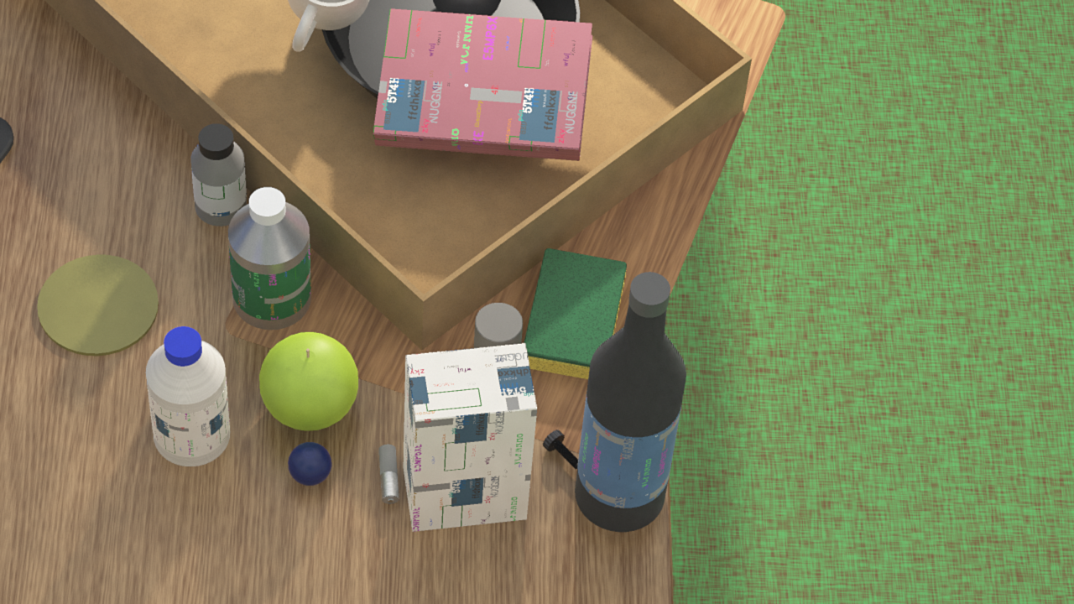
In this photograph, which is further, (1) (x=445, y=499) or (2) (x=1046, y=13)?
(2) (x=1046, y=13)

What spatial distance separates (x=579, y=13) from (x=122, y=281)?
1.609 feet

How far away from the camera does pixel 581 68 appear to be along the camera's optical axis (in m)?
2.449

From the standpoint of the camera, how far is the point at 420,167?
2.486m

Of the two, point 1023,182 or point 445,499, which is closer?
point 445,499

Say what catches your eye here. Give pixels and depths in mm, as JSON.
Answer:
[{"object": "bolt", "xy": [557, 445], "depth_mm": 2317}, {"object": "ball", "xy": [310, 463], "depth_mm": 2269}]

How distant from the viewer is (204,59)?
2.544 metres

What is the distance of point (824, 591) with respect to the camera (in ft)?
10.458

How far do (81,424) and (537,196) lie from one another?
45.9 centimetres

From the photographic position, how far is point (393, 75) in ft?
8.047

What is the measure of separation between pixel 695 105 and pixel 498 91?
0.176 m

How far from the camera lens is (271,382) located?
2279mm

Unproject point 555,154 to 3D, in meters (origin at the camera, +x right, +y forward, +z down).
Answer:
(0.017, 2.434, -0.130)

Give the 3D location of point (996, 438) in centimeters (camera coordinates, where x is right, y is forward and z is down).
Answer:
(55.3, 331.9, 16.4)

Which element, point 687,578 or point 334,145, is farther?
point 687,578

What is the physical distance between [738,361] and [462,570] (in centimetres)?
115.5

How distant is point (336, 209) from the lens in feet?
8.054

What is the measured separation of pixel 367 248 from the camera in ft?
7.690
